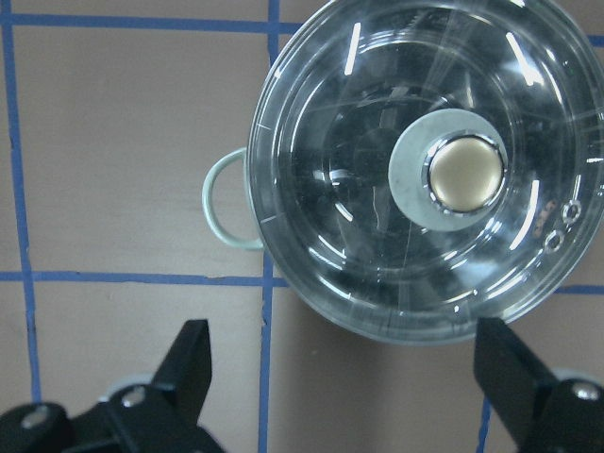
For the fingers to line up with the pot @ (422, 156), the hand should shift 5 centimeters right.
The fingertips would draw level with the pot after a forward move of 10 centimeters.
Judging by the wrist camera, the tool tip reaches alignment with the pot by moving up.
